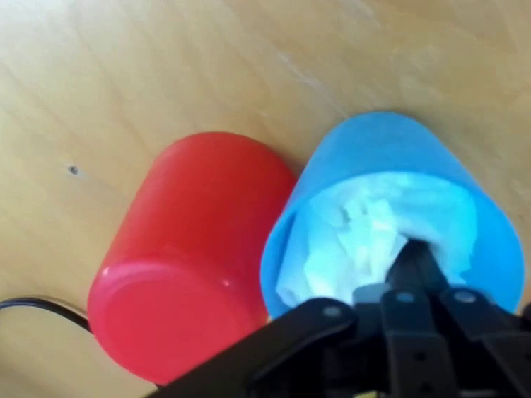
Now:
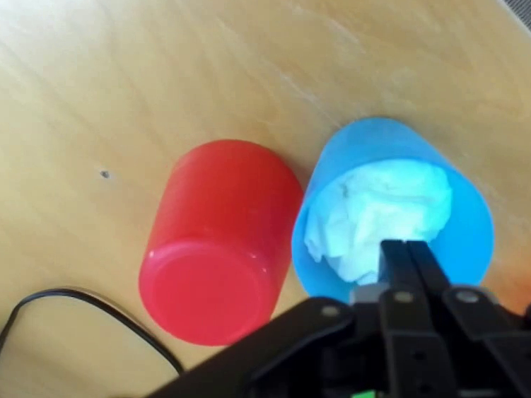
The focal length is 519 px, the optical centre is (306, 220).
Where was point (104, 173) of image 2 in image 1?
[72, 168]
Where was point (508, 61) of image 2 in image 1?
out of view
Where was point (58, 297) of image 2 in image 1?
[26, 308]
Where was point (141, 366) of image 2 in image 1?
[123, 385]
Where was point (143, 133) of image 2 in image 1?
[116, 122]
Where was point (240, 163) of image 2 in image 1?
[225, 161]
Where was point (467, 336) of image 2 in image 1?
on the gripper
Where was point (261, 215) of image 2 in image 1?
[244, 226]
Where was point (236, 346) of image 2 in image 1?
on the gripper
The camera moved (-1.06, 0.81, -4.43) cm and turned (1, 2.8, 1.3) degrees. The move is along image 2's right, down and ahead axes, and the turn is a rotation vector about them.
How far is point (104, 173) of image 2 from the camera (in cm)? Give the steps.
Same point in image 1: (72, 168)
Lens distortion: small
With the camera's turn undone = (72, 168) rotated by (-1, -2.8, -1.3) degrees = (40, 182)
Shift in x = 40 - 104 = -64 px
Pixels from centre = 40 - 306 = -266 px
Depth = (focal length * move right - pixels from centre * move ahead) / shift = (519 * (-1.06) - (-266) * (-4.43)) / (-64) = (-550.14 - 1178.38) / (-64) = -1728.52 / (-64) = 27.0 cm
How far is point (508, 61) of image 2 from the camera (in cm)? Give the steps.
Same point in image 1: out of view, so can't triangulate
Estimated depth ≈ 24.5 cm
